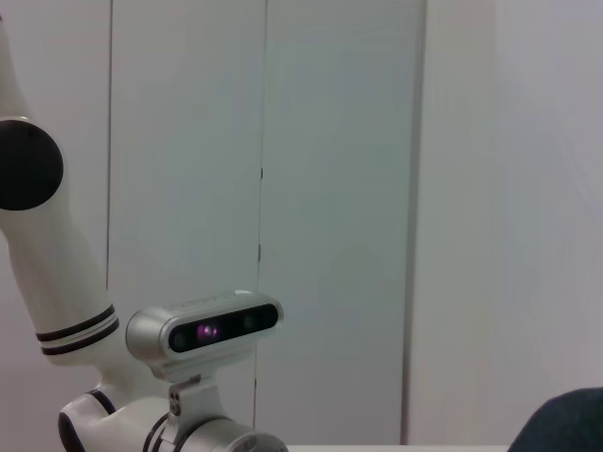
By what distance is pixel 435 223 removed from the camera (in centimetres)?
124.2

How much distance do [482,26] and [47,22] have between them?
877mm

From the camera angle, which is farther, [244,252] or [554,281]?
[244,252]

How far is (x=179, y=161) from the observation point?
4.290ft

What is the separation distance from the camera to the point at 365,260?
134.4 cm

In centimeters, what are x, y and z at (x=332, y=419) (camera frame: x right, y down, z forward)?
(7.0, 43.4, 135.5)

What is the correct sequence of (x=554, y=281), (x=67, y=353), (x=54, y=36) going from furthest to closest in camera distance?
(x=54, y=36), (x=554, y=281), (x=67, y=353)

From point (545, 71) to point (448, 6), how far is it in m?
0.405

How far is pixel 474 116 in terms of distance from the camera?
3.527 feet

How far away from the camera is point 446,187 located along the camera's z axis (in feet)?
3.913

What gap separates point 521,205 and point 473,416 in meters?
0.402

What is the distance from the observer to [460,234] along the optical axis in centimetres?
112.8

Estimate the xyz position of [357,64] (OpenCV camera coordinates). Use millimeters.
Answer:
(123, -354, 1325)

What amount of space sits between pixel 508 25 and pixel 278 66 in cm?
51.5

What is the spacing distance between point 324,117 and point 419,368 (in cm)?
58.9

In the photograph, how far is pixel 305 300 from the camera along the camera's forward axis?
133.9 centimetres

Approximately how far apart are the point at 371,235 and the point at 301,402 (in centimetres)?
40.4

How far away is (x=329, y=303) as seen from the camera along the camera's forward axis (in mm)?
1342

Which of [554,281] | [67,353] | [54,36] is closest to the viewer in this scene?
[67,353]

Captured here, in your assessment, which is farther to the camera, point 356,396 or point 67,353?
point 356,396

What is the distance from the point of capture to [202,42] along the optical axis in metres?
1.298

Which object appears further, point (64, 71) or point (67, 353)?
point (64, 71)

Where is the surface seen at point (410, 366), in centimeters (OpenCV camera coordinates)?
(24.9, 32.1, 137.9)
